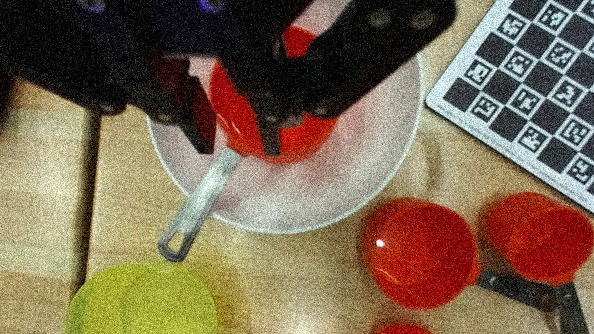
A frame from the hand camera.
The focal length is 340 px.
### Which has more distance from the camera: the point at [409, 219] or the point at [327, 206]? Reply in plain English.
The point at [409, 219] is more distant.

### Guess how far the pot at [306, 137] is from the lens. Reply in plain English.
Approximately 21cm.

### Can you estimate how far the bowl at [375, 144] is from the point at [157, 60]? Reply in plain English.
approx 16cm

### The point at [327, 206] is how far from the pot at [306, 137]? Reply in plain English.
I'd say 5cm.

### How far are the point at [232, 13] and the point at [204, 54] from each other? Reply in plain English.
Straight line: 3cm.

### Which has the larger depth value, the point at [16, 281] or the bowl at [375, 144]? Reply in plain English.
The point at [16, 281], it's more distant.

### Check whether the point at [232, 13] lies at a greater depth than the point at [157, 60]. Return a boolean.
false

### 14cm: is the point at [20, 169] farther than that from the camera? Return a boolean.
true

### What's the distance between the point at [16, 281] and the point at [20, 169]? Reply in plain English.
Around 11cm.

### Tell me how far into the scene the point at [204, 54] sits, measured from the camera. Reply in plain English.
10cm, roughly.

